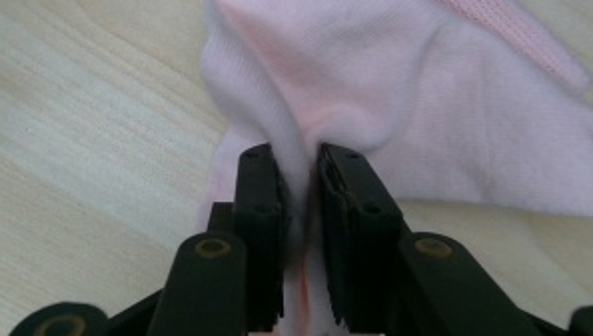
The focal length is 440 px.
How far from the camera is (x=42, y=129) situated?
11.9cm

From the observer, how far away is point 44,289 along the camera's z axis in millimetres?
132

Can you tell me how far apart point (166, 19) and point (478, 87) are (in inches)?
3.09

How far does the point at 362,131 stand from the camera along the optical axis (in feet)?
0.320

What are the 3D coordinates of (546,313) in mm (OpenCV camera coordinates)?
(74, 43, 136)

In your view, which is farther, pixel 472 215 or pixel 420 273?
pixel 472 215

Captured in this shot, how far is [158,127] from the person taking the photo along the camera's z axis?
0.120 m

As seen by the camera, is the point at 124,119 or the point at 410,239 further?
the point at 124,119

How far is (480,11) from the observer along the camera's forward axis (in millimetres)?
92

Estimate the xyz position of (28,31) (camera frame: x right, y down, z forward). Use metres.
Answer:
(-0.074, -0.038, 0.112)

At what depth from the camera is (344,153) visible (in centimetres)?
9.5

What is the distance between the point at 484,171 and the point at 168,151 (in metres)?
0.081

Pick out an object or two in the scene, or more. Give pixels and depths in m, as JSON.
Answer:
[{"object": "pink sock", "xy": [436, 105], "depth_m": 0.097}]

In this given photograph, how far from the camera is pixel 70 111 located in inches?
4.64

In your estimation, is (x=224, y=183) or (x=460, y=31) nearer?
(x=460, y=31)

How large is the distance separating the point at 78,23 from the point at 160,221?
0.060m

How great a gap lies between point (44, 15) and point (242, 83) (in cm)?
6.4

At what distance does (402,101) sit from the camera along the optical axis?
0.096 metres
